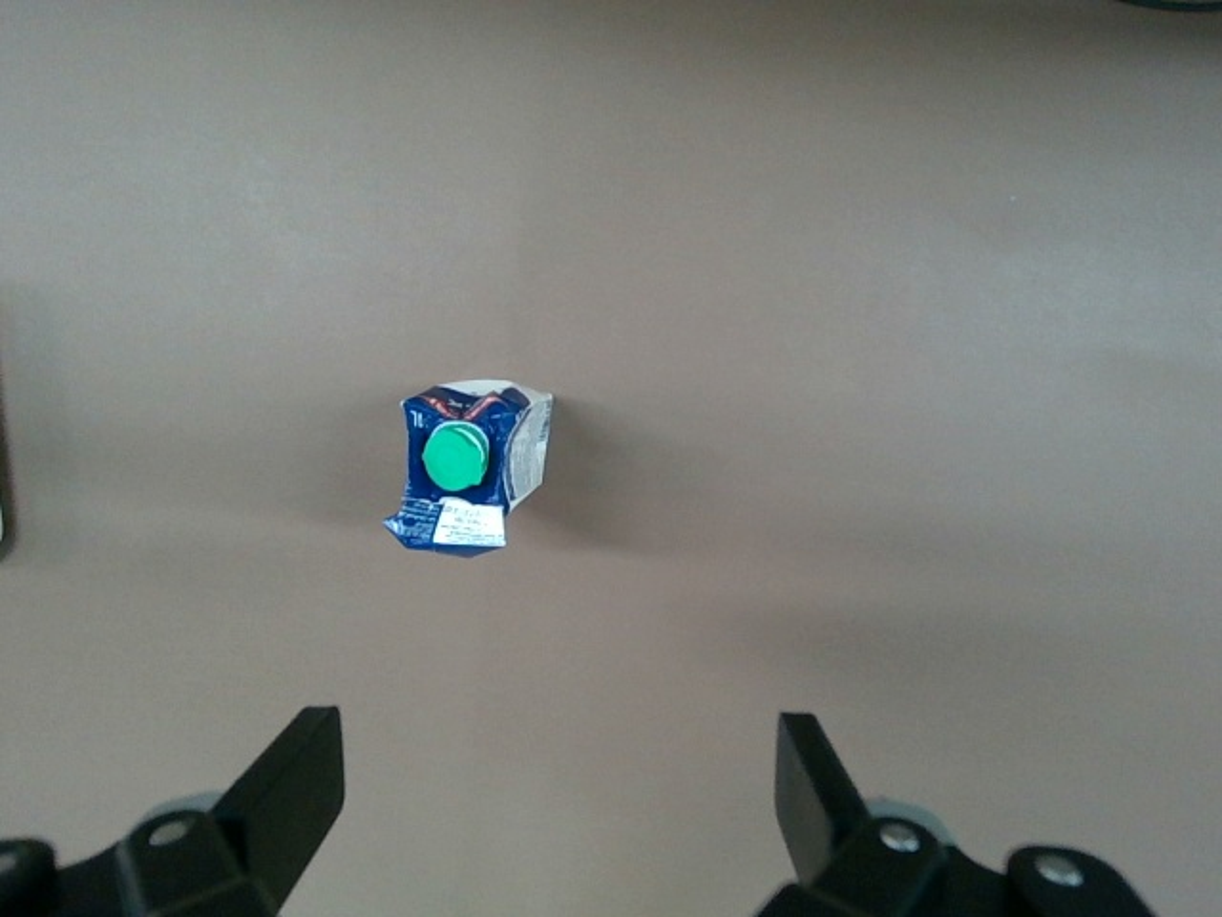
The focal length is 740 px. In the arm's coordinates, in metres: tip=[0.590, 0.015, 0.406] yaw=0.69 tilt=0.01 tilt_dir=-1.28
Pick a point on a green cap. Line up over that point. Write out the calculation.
Green cap: at (455, 449)
Spot straight below the gripper: (599, 471)
Error right in the image ≈ -0.066 m
Error up in the image ≈ 0.041 m
Image right, in the arm's axes = (cos(yaw), sin(yaw)) = (cos(0.69), sin(0.69)) = (0.771, 0.637)
Image up, in the arm's axes = (-sin(yaw), cos(yaw)) = (-0.637, 0.771)
Move = error right * image right + error up * image up = -0.066 * (0.771, 0.637) + 0.041 * (-0.637, 0.771) = (-0.077, -0.010) m
Target = tip + move = (0.590, 0.015) + (-0.077, -0.010) = (0.513, 0.005) m
Length of the move = sqrt((-0.077)^2 + (-0.010)^2) = 0.078 m
Lined up before moving (within 0.02 m)? 0.078 >= 0.02, so no
